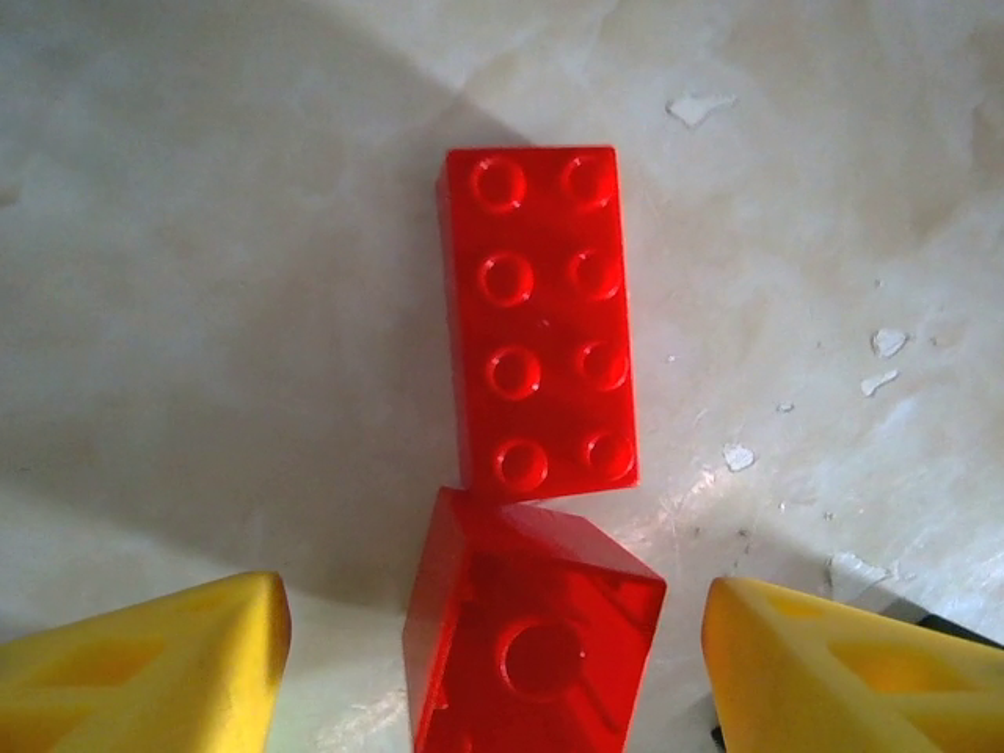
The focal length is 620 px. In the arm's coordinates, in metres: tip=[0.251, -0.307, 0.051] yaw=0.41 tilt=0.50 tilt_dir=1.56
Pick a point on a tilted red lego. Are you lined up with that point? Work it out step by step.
Tilted red lego: pixel (531, 618)
Spot straight below the gripper: (497, 606)
Offset right in the image ≈ 0.004 m
Offset up in the image ≈ -0.001 m
Image right, in the arm's axes = (cos(yaw), sin(yaw)) = (cos(0.41), sin(0.41)) = (0.917, 0.399)
Image up, in the arm's axes = (-sin(yaw), cos(yaw)) = (-0.399, 0.917)
Move = offset right * image right + offset up * image up = 0.004 * (0.917, 0.399) + (-0.001) * (-0.399, 0.917) = (0.004, 0.001) m
New position = tip + move = (0.251, -0.307) + (0.004, 0.001) = (0.255, -0.306) m
Distance to move = sqrt(0.004^2 + 0.001^2) = 0.004 m
Lined up (within 0.02 m)? 0.004 < 0.02, so yes
